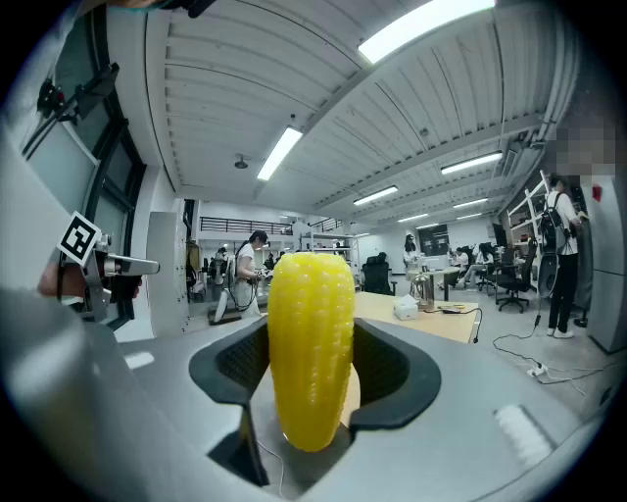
<question>Tell me by how much pixel (243,256) is farther from the camera than the yellow corn cob at (310,346). [centimetres]</question>
<answer>approx. 160 centimeters</answer>
<question>How far from the camera would you say pixel (423,134) is? [centimetres]</question>
<answer>approx. 168 centimeters</answer>
<question>How far back from the lens is pixel (426,299)? [centimetres]</question>
<answer>approx. 70 centimeters</answer>
<question>Need to know the nearer one: pixel (417,125) or pixel (391,205).</question>
<answer>pixel (417,125)</answer>
<question>Distance of pixel (227,191) from the lens? [centimetres]</question>
<answer>approx. 320 centimeters</answer>
<question>Tell me the distance between the yellow corn cob at (310,346) and pixel (426,299). [centimetres]</question>
<answer>approx. 94 centimeters</answer>
<question>How far is pixel (207,300) from me, looking through this camera? [centimetres]</question>
<answer>approx. 289 centimeters</answer>
